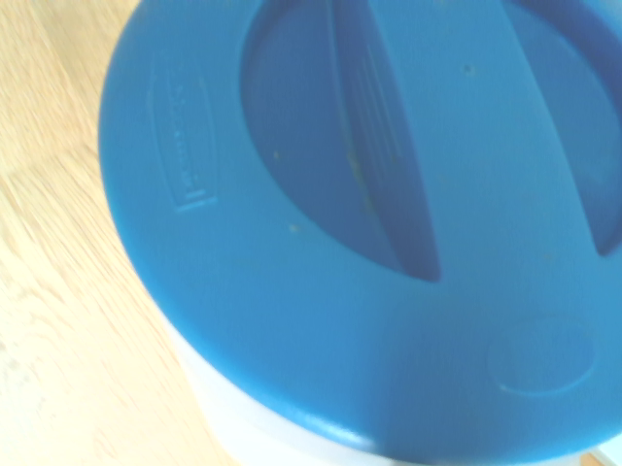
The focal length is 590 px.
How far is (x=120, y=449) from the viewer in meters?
0.376

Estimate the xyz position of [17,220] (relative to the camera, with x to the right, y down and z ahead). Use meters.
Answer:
(-0.156, -0.007, 0.316)

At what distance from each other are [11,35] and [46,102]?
0.034m

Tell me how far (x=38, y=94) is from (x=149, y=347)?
0.157 metres

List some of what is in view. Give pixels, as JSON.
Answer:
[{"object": "blue lid", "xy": [369, 214]}]

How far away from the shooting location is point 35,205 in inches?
12.42

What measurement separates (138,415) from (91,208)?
13.6 centimetres

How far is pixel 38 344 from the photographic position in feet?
1.131

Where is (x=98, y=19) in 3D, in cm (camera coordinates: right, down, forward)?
(-10.2, -10.3, 28.5)

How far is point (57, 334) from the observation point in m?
0.345

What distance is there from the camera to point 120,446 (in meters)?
0.375

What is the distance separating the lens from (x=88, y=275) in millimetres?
336

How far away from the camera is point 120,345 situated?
1.162 feet

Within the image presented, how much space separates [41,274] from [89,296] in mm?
29

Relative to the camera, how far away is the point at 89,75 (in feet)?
0.973
